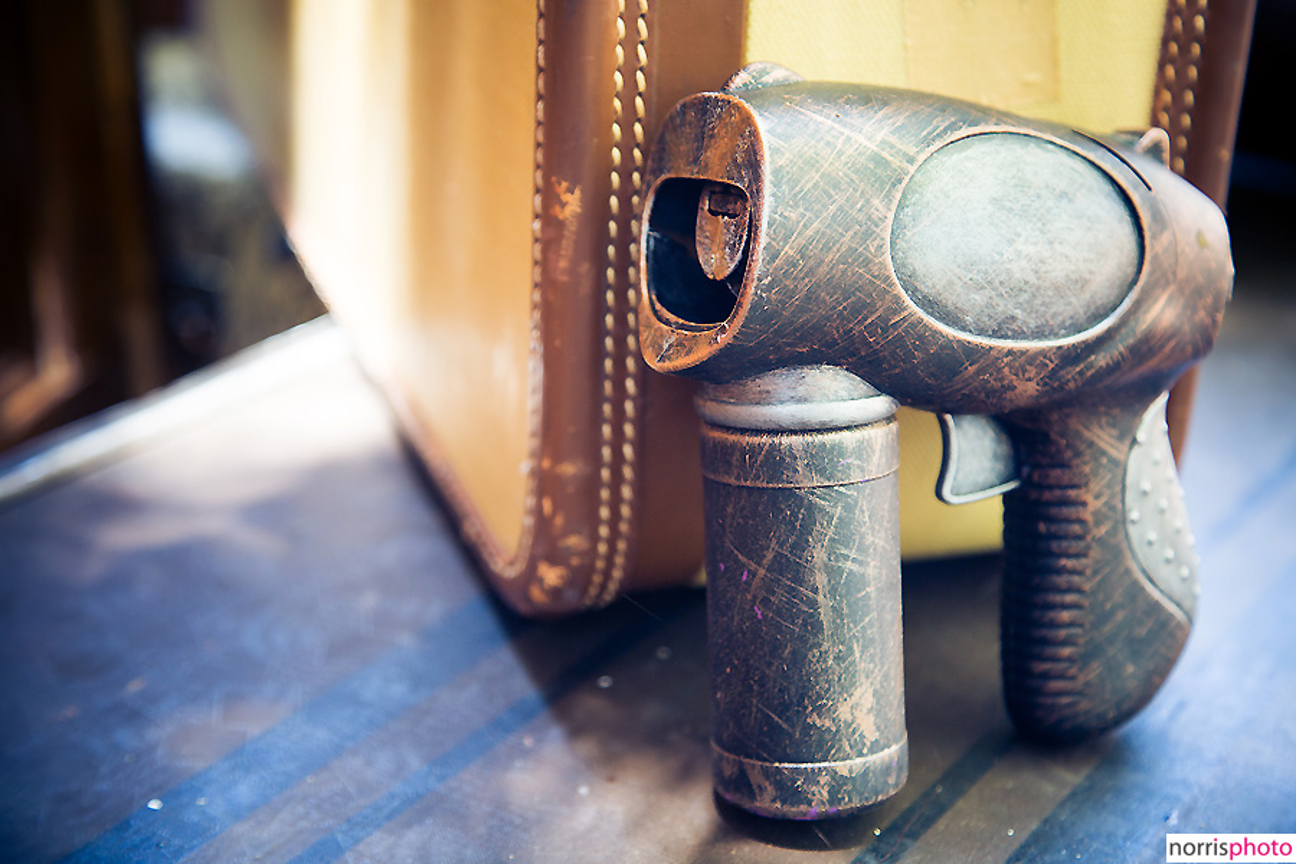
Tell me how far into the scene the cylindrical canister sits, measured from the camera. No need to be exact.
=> About 27 cm.
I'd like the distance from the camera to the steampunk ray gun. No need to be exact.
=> About 27 cm.
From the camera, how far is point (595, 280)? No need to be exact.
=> About 32 cm.
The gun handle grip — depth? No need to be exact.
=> About 30 cm.
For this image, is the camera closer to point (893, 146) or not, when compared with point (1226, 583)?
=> Yes.
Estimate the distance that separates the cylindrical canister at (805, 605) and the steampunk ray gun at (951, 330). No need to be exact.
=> About 6 cm.
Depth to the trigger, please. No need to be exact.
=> About 30 cm.
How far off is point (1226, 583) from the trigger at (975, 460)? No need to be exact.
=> About 14 cm.
